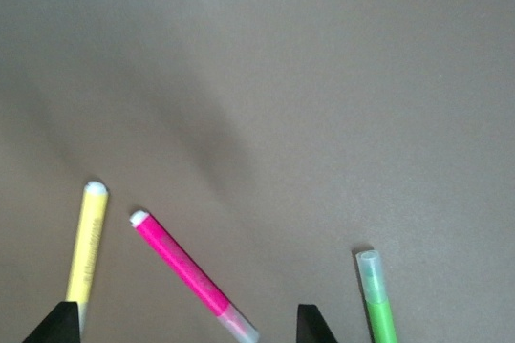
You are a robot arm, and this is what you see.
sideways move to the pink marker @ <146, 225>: Left by 37 mm
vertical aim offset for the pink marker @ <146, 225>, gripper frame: Up by 25 mm
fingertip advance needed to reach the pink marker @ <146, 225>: 106 mm
